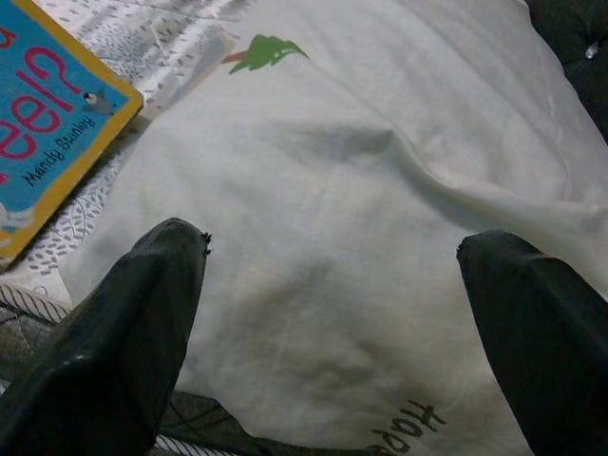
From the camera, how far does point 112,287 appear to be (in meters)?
0.07

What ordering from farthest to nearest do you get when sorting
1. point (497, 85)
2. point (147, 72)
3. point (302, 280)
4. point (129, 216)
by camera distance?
point (147, 72) → point (497, 85) → point (129, 216) → point (302, 280)

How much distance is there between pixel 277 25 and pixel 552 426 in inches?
9.62

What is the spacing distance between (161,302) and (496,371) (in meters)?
0.07

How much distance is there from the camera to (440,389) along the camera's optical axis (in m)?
0.16

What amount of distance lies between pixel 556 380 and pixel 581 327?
0.039 ft

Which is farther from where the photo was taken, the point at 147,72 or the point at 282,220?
the point at 147,72

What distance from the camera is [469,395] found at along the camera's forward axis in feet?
0.53

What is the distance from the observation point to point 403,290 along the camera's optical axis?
15.6cm

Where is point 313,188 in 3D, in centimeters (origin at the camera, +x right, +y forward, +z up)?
(0.4, 16.5, 1.5)

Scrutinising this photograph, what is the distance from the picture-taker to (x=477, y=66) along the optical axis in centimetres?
21.8

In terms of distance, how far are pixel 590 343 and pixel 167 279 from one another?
71 mm

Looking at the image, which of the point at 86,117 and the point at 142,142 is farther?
the point at 86,117

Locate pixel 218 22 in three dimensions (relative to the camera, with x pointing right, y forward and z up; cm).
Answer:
(-10.6, 48.5, 25.3)

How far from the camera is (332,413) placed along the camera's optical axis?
0.606ft

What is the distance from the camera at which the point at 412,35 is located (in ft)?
0.73

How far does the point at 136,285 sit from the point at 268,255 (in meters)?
0.10

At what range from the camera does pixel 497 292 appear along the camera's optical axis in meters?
0.08

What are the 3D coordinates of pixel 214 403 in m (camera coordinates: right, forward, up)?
(-0.052, 0.226, -0.104)

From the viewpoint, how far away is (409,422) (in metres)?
0.18

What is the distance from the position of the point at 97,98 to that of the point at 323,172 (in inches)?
8.65

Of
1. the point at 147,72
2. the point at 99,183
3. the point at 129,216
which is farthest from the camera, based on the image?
the point at 147,72

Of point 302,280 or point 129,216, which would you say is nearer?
point 302,280
